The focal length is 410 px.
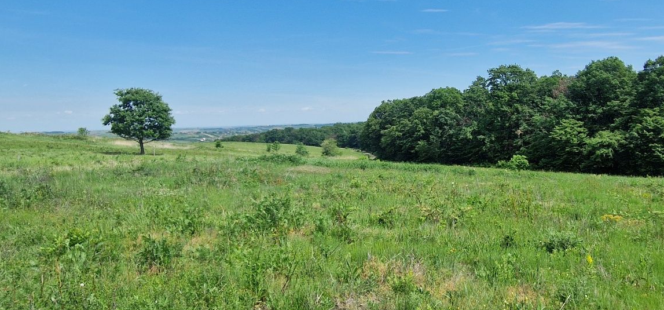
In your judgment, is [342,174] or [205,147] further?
[205,147]

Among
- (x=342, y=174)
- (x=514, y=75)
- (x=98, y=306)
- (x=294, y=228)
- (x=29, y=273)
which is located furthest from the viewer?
(x=514, y=75)

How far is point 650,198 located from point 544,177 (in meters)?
9.26

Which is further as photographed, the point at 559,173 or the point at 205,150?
the point at 205,150

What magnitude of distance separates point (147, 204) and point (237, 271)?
710cm

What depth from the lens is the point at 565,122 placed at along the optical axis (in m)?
40.1

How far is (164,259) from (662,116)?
42.3 metres

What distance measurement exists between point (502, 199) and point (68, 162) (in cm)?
3192

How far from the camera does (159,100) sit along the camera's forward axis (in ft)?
201

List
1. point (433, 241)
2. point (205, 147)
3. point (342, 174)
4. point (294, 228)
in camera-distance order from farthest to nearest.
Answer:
point (205, 147)
point (342, 174)
point (294, 228)
point (433, 241)

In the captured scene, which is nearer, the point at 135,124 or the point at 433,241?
the point at 433,241

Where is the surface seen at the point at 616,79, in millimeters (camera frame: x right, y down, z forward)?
(30455, -7959, 39194)

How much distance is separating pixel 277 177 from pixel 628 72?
138 ft

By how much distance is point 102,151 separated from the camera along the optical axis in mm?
53959

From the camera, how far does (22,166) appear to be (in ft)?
95.0

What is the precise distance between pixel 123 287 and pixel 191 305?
4.24 feet

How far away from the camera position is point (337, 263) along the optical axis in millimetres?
6385

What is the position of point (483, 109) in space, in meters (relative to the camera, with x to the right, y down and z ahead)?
(21.39, -6.27, 54.00)

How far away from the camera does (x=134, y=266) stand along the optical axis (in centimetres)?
679

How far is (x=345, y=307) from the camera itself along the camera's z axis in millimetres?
5132

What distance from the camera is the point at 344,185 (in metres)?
16.5

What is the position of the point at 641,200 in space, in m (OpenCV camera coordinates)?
(9.23, 1.38, 11.07)

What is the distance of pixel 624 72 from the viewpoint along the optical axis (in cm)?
4011
